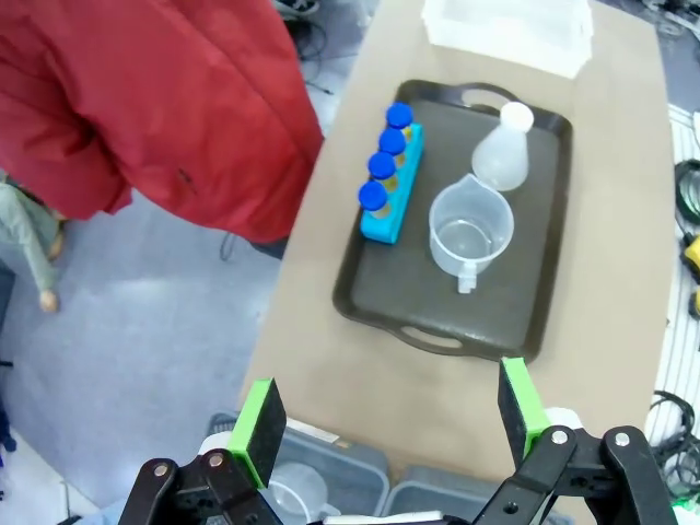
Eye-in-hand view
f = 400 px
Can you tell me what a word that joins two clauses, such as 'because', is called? A word that joins two clauses is called a conjunction.
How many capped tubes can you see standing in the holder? Four
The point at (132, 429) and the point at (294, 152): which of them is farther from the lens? point at (132, 429)
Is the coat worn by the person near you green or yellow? Red
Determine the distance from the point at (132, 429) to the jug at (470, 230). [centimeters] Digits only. 173.2
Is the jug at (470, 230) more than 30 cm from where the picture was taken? yes
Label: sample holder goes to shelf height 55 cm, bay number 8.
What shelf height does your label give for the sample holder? The label gives a shelf height of 55 cm.
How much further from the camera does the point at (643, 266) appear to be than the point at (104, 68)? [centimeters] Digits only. 16.4
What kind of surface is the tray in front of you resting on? The tray is resting on a tan tabletop.
